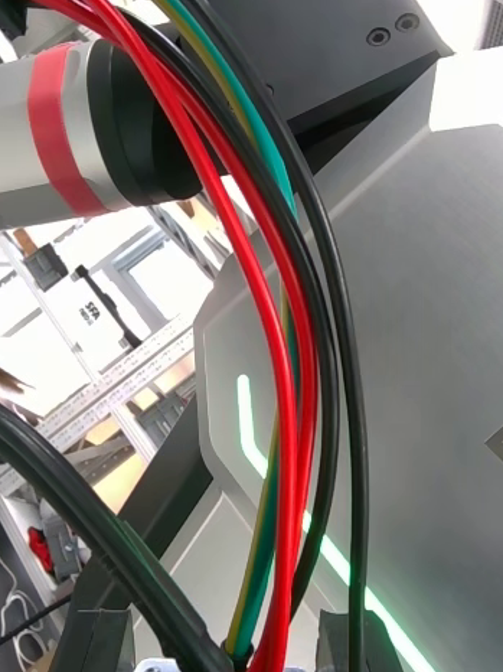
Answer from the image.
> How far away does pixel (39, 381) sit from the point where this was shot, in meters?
3.367
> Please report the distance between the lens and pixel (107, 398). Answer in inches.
112.3
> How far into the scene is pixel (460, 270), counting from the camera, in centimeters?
14.5
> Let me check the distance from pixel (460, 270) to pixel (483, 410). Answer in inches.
1.4
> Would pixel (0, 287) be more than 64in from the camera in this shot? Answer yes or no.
yes
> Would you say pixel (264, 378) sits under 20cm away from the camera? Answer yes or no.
yes
